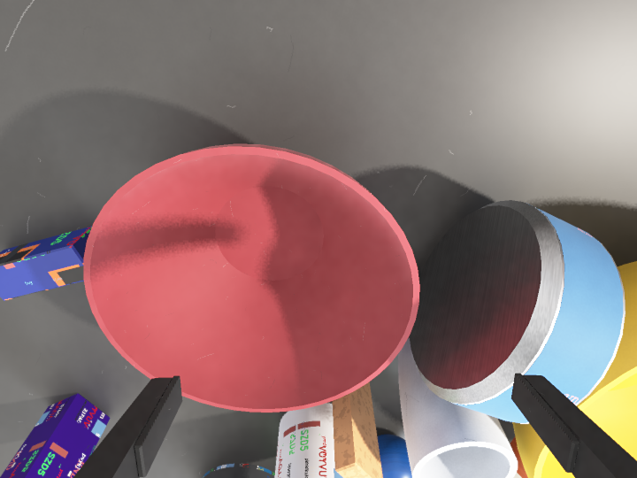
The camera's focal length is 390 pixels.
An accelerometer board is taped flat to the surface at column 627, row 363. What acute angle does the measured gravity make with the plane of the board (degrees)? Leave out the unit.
1
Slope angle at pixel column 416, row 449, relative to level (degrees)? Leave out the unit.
90
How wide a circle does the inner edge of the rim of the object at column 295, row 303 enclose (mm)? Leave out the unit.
119
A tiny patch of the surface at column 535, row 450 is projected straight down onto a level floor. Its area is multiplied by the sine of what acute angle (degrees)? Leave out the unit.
1
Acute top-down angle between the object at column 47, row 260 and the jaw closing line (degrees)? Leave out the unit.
16
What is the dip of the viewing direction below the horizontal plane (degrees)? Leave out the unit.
60
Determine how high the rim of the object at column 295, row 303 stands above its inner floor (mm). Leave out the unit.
54
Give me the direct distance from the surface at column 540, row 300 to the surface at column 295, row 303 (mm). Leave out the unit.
114
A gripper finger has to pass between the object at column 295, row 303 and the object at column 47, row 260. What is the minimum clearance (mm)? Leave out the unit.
32
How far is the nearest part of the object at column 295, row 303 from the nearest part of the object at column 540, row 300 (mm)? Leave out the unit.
15
